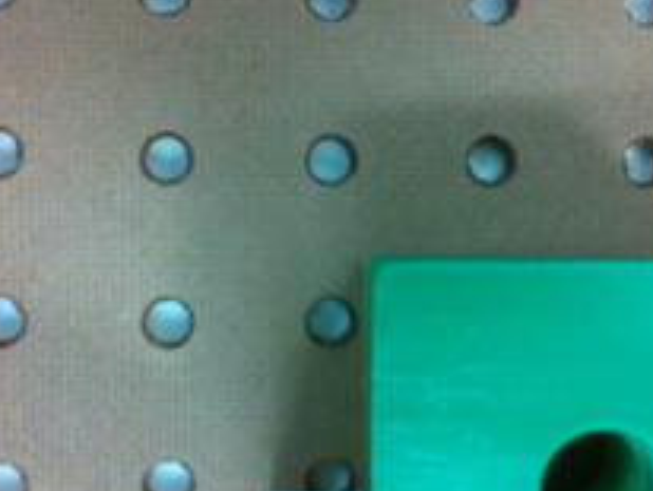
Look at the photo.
Which of point <613, 403> and point <274, 451> is at the front, depth-wise? Use a full sentence.

Weighing point <613, 403> against point <274, 451> for camera distance, the nearer is point <613, 403>.

Estimate depth: point <594, 188>. (Unit: centimeters) Use a full sentence.

Relative to the camera, point <594, 188> sits at a depth of 15.2 cm.

What distance is point <17, 403> from the camera at (centimeters)? Use a full sentence.

The estimated depth of point <17, 403> from the camera is 14.6 cm.

What's the depth of point <277, 483> in this frame (centimeters)? Use a full sentence.

Measured from the camera, point <277, 483> is 14.9 cm away.

Judge whether point <204, 74> lies more than 30 cm away from the camera. Return a boolean.

False

Range to point <511, 33> (centimeters)? Use a full sentence.

The photo places point <511, 33> at a depth of 15.1 cm.

